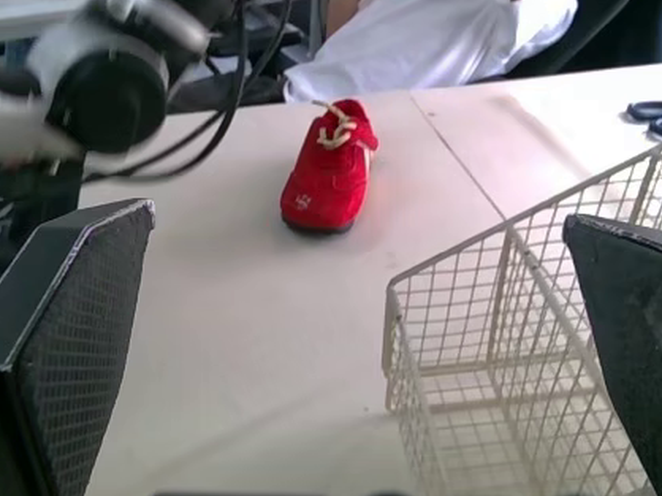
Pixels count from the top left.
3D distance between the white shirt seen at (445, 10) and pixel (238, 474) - 88 centimetres
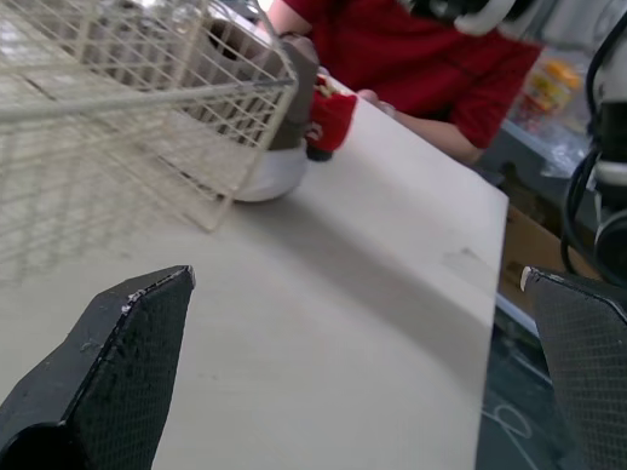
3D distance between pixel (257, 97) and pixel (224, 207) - 7 centimetres
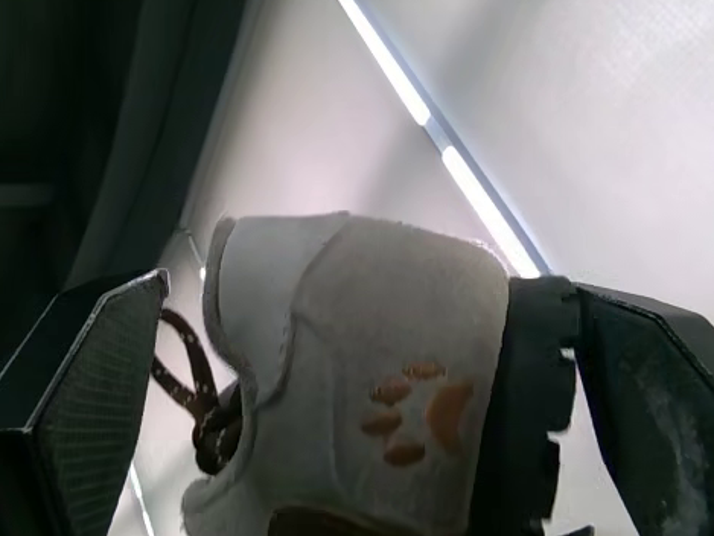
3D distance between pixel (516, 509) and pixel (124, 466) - 6 centimetres
